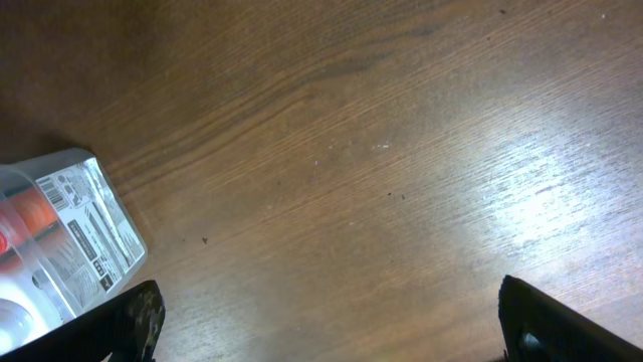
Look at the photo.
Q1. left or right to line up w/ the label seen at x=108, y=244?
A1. left

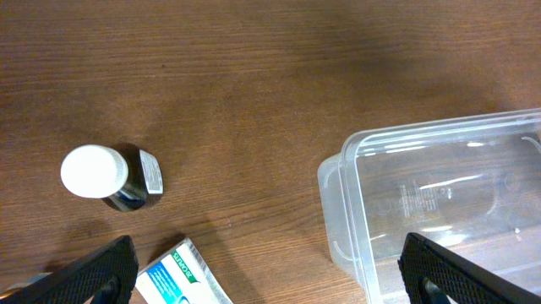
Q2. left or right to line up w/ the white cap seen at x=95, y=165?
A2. left

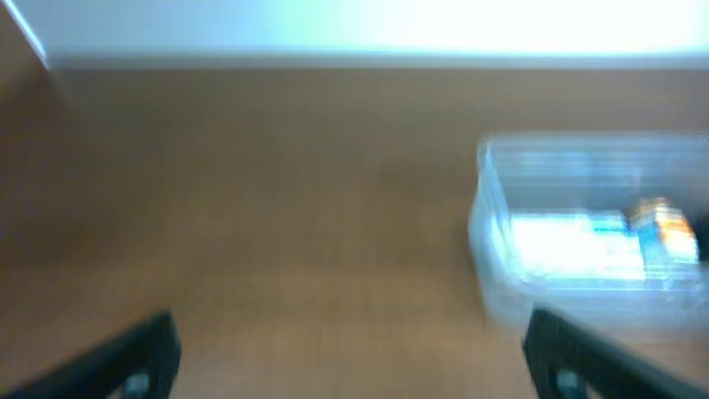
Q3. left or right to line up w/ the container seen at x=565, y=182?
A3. right

